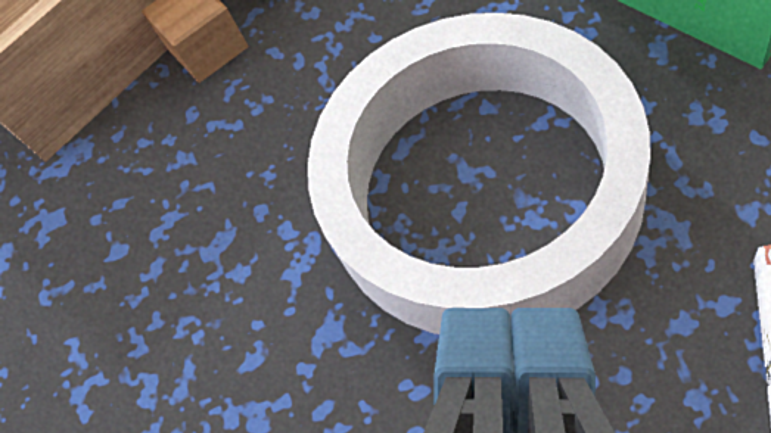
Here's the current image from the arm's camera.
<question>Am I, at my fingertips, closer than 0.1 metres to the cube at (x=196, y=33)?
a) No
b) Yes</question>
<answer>a</answer>
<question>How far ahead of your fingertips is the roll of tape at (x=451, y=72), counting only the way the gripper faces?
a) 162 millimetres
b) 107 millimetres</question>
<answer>a</answer>
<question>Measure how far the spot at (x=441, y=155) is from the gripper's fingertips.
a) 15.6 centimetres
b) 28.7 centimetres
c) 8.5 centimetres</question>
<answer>a</answer>
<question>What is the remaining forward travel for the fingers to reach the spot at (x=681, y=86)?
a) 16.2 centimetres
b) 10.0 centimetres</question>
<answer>a</answer>
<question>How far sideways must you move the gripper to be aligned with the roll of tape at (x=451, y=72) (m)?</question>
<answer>left by 0.015 metres</answer>
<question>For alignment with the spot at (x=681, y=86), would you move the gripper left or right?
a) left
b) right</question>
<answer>b</answer>
